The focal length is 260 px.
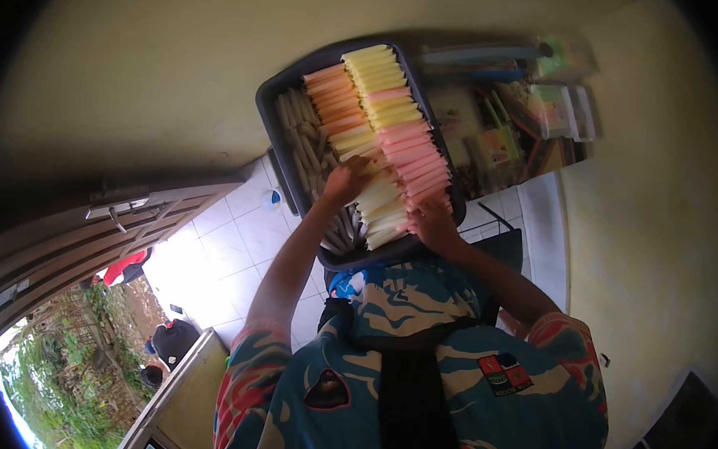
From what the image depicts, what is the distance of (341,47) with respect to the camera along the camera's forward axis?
498 mm

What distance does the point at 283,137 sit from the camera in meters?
0.570

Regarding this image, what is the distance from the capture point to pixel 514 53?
51.0 cm

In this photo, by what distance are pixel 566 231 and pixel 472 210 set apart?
0.593 m

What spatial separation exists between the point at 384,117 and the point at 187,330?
2.164m

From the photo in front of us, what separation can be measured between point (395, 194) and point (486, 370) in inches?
17.27

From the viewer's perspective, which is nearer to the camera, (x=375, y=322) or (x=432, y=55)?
(x=375, y=322)

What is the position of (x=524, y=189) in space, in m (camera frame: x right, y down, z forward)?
(1.010, -0.227, 1.323)

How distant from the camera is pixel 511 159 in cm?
67.3

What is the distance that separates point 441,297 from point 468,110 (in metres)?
0.539

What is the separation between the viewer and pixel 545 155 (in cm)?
68.5

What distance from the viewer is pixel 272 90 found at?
20.48 inches

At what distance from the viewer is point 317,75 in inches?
21.58

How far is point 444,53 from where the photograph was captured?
51.4 centimetres

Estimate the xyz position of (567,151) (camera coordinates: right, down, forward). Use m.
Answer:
(0.760, -0.279, 0.683)

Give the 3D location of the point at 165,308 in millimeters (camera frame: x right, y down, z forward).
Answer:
(-1996, 825, 1968)

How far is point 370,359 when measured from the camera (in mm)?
261

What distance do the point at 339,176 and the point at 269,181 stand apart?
0.892 metres

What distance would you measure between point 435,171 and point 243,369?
0.516 meters
